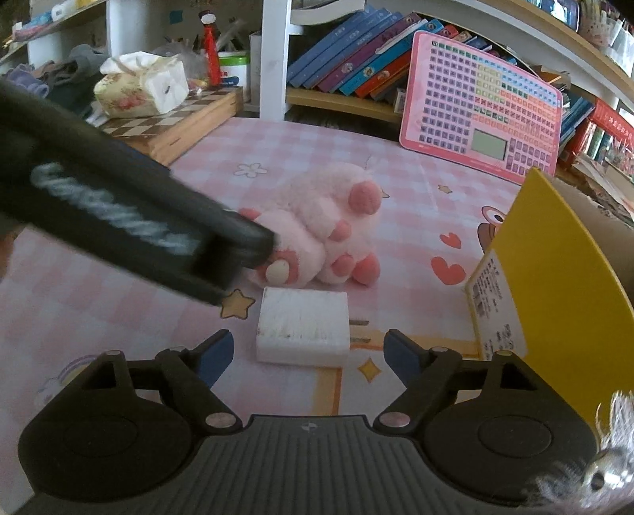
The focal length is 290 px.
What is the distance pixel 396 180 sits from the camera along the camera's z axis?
1.118 feet

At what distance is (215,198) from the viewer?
11.09 inches

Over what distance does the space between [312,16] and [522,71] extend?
1.241ft

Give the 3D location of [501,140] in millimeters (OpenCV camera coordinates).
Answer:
(328, -209, 388)

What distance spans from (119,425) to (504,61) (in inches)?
24.14

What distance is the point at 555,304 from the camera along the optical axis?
0.111 metres

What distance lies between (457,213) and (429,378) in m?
0.288

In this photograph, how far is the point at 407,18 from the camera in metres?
0.359

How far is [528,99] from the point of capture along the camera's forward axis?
0.349m

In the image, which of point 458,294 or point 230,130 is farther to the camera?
point 230,130

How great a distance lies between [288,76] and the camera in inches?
18.68

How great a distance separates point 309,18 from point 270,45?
0.083 meters

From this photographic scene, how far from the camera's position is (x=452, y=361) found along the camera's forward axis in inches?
3.19

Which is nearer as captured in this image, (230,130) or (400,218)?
(400,218)

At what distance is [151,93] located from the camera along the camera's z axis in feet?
0.973

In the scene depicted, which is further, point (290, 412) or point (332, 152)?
point (332, 152)

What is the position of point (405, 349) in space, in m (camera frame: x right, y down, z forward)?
(0.036, 0.032, 0.102)

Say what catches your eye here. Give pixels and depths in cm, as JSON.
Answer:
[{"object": "white charger block", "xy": [303, 331], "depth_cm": 15.6}, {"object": "tissue pack", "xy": [142, 84], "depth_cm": 28.1}, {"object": "chessboard box", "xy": [178, 122], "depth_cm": 31.5}]
